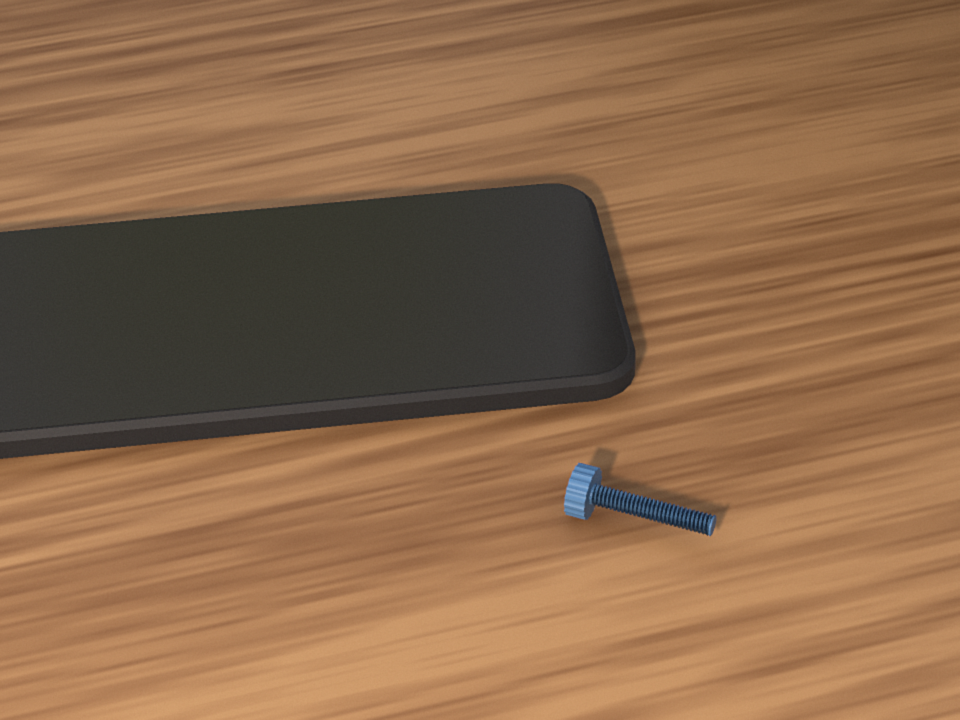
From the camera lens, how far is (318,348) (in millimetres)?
590

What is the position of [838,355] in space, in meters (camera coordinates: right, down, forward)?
(0.086, -0.001, 0.599)

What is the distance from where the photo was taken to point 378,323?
59.7 cm

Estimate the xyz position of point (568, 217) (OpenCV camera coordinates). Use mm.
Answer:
(22, -36, 627)

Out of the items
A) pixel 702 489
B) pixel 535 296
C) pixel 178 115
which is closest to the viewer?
pixel 702 489

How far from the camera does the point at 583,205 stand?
63.0 cm

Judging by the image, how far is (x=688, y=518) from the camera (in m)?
0.55

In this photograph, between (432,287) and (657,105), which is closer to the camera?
(432,287)

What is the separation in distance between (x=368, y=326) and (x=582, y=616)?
100mm

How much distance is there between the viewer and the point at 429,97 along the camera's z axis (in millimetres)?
681

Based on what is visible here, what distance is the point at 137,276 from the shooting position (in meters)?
0.61

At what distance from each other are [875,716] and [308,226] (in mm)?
198

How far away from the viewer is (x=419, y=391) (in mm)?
578

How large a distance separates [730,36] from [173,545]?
0.794 ft

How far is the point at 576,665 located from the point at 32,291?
0.566 ft

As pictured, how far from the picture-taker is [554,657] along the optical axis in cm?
52.7

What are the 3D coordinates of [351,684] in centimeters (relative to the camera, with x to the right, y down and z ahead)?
(-2.7, 6.8, 52.2)

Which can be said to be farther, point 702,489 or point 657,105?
point 657,105

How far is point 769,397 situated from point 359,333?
0.10m

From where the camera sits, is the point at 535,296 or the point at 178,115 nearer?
the point at 535,296

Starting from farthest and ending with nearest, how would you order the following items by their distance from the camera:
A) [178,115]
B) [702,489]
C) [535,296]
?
[178,115], [535,296], [702,489]

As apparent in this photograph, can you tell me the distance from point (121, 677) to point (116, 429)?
0.230ft

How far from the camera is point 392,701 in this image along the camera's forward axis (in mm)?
518
